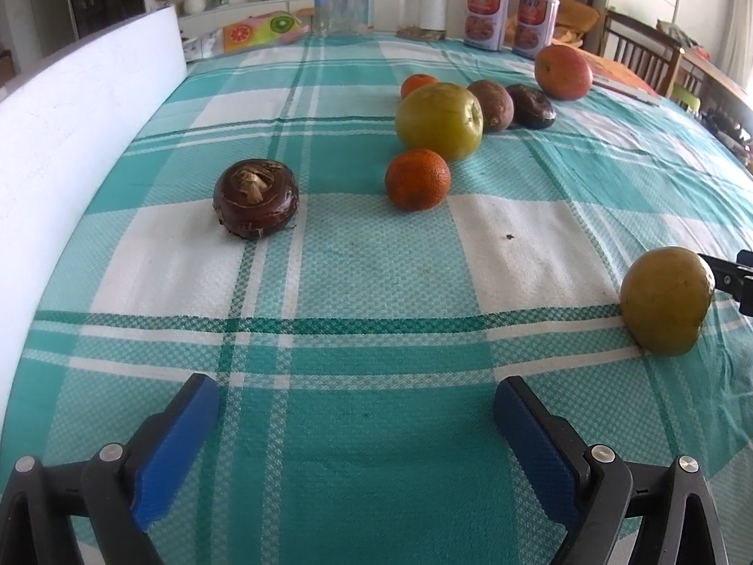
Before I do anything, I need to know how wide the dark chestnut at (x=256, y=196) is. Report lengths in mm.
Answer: 40 millimeters
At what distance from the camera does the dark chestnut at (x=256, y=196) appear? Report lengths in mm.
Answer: 148 millimeters
